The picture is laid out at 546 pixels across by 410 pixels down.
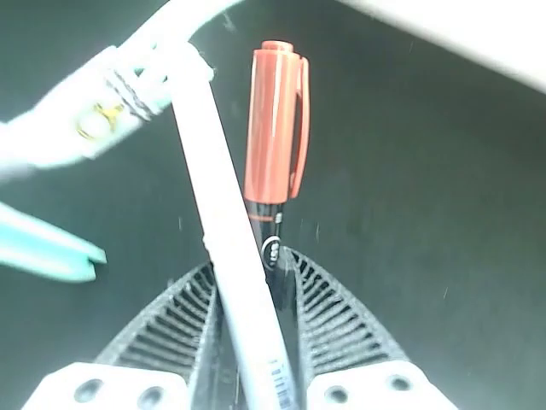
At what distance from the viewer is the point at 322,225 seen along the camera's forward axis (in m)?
0.307

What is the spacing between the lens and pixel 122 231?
0.946ft

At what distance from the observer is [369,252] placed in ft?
0.979

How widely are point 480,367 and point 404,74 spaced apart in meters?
0.280

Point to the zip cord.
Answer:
[78, 127]

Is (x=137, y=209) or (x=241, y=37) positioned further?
(x=241, y=37)

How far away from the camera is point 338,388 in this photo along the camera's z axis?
7.6cm

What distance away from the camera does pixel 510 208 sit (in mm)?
322

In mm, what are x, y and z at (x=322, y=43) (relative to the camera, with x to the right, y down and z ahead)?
(42, -173, 413)

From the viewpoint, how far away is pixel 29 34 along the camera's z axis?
360 mm

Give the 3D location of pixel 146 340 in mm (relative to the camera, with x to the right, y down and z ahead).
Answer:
(-33, 33, 93)

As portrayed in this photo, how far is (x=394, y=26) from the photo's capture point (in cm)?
42.5

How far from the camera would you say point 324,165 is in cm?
33.4

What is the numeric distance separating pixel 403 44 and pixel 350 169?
0.594 ft

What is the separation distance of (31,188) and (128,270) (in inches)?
4.04

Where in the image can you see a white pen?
(217,213)

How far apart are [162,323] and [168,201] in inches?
8.47

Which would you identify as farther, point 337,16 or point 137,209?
point 337,16
